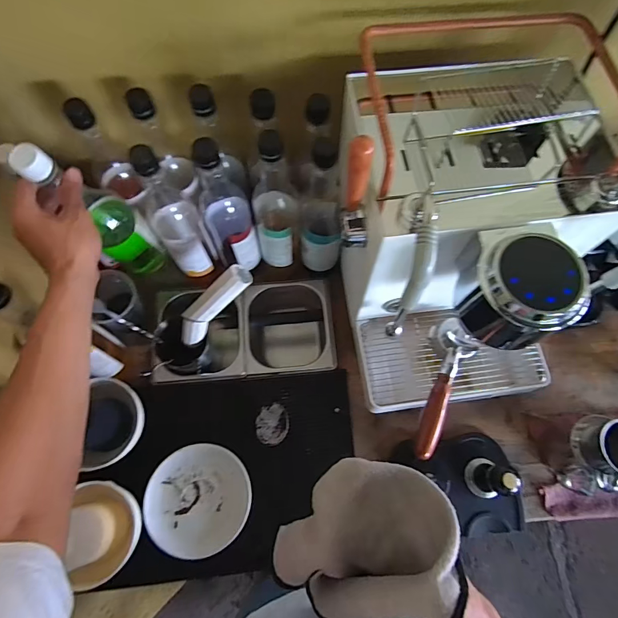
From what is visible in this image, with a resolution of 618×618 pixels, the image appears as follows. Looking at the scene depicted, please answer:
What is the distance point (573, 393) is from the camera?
25.33 inches

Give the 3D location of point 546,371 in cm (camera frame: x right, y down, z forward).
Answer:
(36.7, 9.7, 58.2)

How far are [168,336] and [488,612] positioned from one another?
536 millimetres

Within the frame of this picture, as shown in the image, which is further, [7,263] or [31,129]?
[31,129]

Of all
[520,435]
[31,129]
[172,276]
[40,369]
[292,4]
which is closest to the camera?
[40,369]

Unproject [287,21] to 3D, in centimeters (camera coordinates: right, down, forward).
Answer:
(-2.5, -33.5, 46.3)

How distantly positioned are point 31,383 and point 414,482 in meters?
0.335

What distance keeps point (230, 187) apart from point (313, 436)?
1.317 feet

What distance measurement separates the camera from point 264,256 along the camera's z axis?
68.6cm

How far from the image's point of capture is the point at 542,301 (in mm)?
353

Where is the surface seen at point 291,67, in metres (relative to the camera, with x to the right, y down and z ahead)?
(-0.022, -0.304, 0.499)

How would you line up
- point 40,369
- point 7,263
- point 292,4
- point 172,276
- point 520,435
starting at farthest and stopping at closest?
point 172,276 > point 520,435 > point 7,263 > point 292,4 > point 40,369

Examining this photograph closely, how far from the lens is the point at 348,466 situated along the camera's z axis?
32.9cm

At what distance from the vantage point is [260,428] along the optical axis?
0.615 metres

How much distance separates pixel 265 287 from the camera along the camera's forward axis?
70.4cm

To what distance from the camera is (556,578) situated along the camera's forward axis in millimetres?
1199

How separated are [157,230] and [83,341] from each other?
0.258 metres

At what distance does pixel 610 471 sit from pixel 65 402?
0.641m

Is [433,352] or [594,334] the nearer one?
[433,352]

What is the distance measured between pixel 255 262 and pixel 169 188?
6.88 inches

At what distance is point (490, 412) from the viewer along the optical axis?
64.3 cm

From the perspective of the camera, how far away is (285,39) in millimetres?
476

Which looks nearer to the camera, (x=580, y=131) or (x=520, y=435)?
(x=580, y=131)
